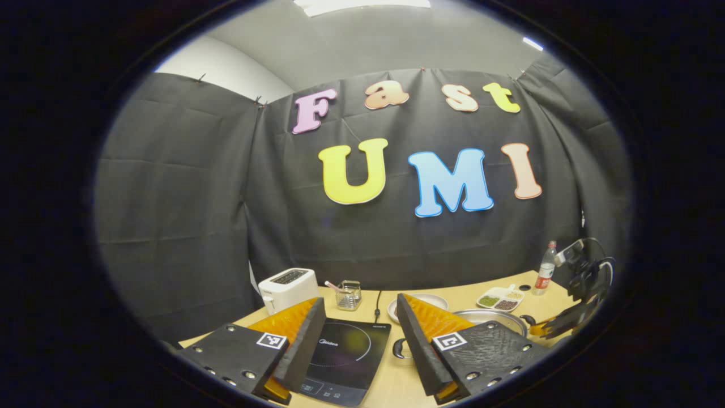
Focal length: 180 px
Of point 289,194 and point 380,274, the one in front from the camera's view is point 380,274.
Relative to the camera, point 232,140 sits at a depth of 36.0 in.
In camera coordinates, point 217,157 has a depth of 31.8 in.
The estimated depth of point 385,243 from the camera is 32.1 in.
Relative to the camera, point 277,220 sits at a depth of 37.6 in.
